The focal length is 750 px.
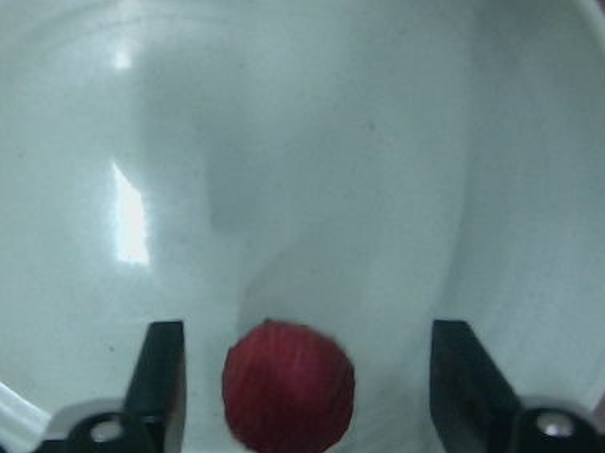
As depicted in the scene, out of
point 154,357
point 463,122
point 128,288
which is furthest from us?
point 128,288

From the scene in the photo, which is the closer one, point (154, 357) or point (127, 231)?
point (154, 357)

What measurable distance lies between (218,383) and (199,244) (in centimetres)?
4.1

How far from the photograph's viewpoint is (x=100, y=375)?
0.634ft

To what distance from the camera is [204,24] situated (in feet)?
0.500

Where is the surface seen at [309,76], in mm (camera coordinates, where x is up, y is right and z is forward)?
(32, 2, 158)

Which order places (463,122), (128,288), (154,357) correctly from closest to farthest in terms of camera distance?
(154,357), (463,122), (128,288)

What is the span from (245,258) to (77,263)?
40 millimetres

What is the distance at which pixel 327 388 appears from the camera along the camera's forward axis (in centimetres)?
17.1

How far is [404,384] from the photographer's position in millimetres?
193

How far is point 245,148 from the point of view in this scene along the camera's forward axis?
0.166 m

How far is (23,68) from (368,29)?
0.074 metres

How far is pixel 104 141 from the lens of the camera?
0.164 metres

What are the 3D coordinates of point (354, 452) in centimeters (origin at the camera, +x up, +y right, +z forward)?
(-5.9, 1.3, 20.2)

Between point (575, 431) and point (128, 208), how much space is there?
0.344 ft

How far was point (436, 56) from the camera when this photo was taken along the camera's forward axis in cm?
15.3

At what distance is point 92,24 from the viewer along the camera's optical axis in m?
0.152

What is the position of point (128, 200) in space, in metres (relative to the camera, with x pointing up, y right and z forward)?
(0.006, -0.040, 0.171)

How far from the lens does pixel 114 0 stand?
0.149 metres

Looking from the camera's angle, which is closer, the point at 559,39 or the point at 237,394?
the point at 559,39

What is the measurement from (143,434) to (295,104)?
3.13 inches

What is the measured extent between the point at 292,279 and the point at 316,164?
0.100 ft
